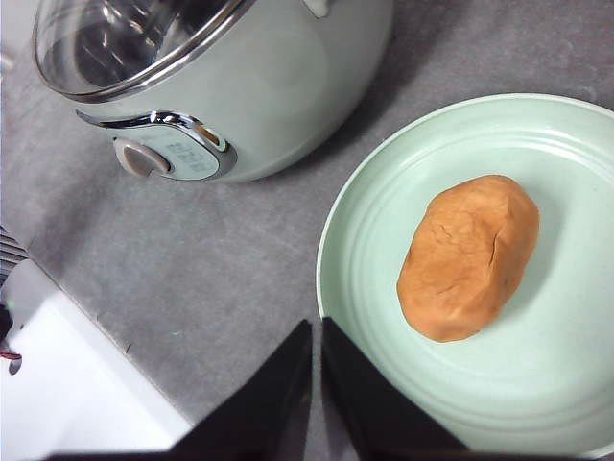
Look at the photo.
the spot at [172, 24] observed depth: 41 centimetres
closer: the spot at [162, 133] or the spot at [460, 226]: the spot at [460, 226]
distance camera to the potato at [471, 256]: 20 centimetres
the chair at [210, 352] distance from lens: not visible
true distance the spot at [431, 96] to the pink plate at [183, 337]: no pink plate in this image
